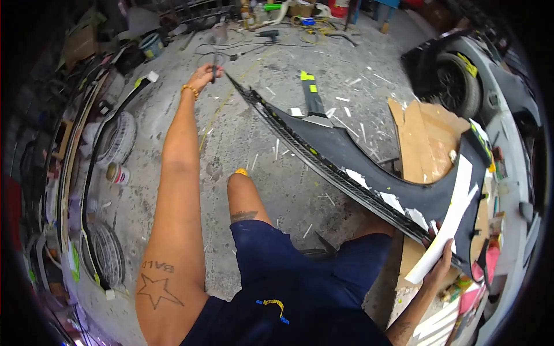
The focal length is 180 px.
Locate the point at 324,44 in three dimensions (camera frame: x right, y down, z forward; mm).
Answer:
(507, -1318, 1429)

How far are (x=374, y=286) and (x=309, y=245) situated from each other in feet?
1.893

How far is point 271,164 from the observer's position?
1.126 meters

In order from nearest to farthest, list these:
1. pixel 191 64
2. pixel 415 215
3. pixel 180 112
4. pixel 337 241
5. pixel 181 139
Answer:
pixel 181 139 → pixel 180 112 → pixel 415 215 → pixel 337 241 → pixel 191 64

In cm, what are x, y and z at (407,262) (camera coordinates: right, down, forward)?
(46.0, 31.2, 42.4)

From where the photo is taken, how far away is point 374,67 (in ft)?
4.430

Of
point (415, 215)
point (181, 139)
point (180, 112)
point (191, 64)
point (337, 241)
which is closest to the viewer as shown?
point (181, 139)

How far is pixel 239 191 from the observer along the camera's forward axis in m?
0.550

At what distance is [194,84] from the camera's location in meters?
0.411

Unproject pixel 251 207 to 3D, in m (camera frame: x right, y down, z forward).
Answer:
(-0.071, 0.110, 0.532)

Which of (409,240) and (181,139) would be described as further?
(409,240)

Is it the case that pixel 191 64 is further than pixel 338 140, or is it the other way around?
pixel 191 64

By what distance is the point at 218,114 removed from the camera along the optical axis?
123.8 cm

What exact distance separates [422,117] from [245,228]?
2.873ft

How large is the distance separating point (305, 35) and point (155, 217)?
2.047m

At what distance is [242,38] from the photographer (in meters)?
1.538

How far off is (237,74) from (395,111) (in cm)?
130.0

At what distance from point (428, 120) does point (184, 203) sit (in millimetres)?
971

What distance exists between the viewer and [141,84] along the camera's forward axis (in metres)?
1.094

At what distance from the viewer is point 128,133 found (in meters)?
1.095

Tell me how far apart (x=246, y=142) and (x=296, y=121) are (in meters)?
0.658

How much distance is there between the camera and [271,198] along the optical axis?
1066 mm

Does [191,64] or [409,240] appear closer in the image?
[409,240]
